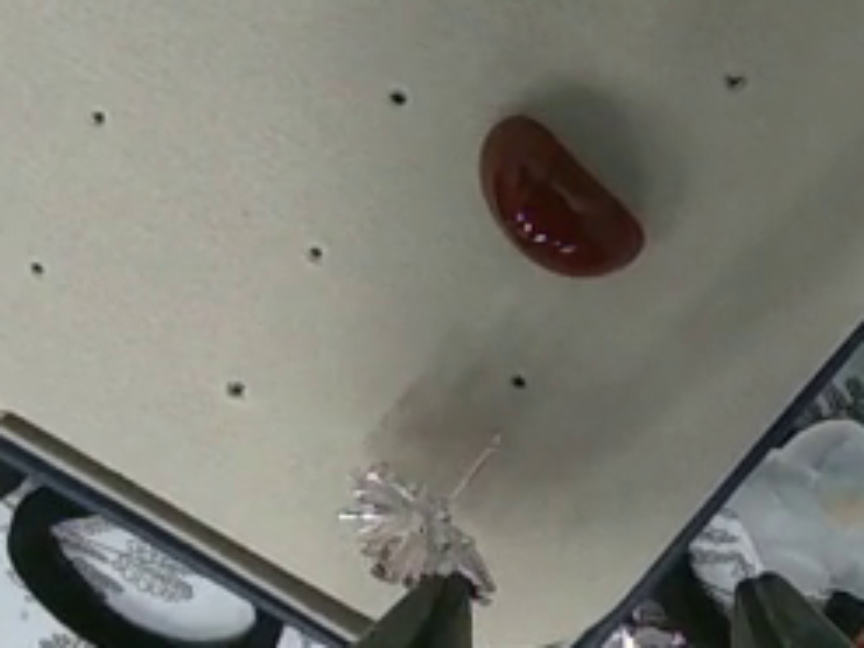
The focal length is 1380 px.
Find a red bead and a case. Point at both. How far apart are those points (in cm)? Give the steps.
Red bead: at (554, 208), depth ≈ 13.1 cm
Case: at (82, 29), depth ≈ 13.4 cm
Difference in the image plane ≈ 5.0 cm
Depth difference = 13.4 − 13.1 = 0.3 cm
Distance = √(difference in the image plane² + depth difference²) = √(5.0² + 0.3²) = 5.0 cm
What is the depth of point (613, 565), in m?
0.160
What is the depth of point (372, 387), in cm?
15.1
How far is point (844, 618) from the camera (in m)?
0.194
